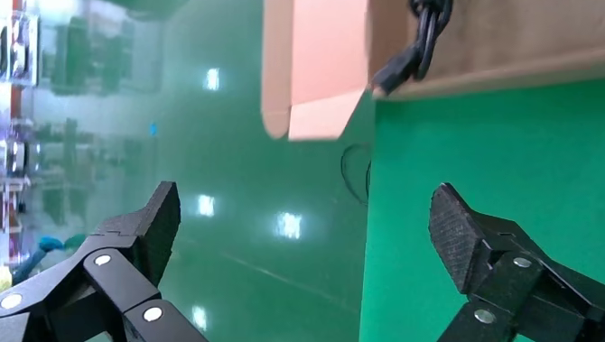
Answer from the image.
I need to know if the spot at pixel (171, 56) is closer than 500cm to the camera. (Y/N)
Y
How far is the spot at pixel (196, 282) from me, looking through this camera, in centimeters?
The spot at pixel (196, 282) sits about 229.9cm away.
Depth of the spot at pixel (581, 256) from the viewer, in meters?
0.307m or so.
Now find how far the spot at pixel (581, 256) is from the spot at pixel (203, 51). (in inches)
My estimate is 83.4in.
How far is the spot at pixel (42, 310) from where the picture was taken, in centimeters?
Looks like 8.8cm.
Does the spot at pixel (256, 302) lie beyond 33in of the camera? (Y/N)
Y
